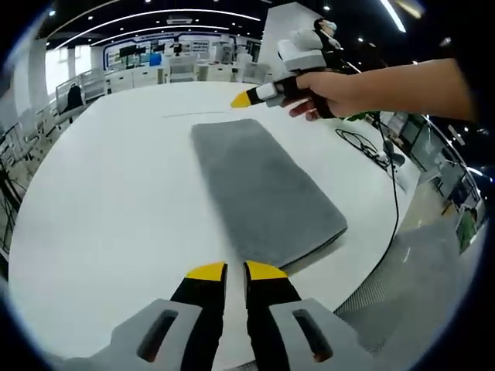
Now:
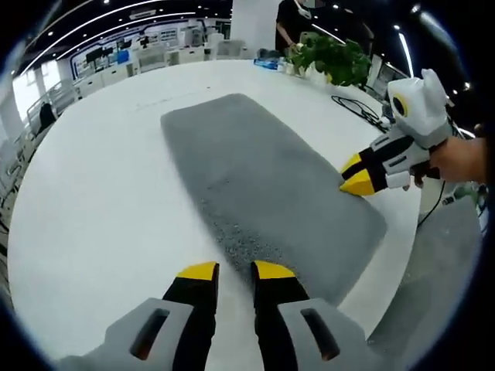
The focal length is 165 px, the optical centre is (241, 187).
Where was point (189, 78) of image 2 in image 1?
[215, 97]
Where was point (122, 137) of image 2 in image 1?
[157, 135]
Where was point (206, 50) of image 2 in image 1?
[233, 69]
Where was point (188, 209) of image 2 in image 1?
[203, 191]
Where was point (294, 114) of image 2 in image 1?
[295, 141]
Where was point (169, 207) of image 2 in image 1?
[190, 187]
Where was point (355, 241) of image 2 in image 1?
[318, 232]
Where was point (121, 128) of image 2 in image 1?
[157, 128]
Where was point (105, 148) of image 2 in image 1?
[142, 140]
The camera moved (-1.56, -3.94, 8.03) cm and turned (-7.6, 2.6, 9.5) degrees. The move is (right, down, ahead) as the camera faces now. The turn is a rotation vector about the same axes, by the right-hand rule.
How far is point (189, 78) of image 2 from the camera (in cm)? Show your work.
Same point in image 1: (215, 97)
Lens distortion: too large to triangulate
Depth by eye ~ 47.5 cm
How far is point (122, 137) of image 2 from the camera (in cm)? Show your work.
Same point in image 1: (157, 135)
Lens distortion: too large to triangulate
Depth by eye ~ 23.4 cm
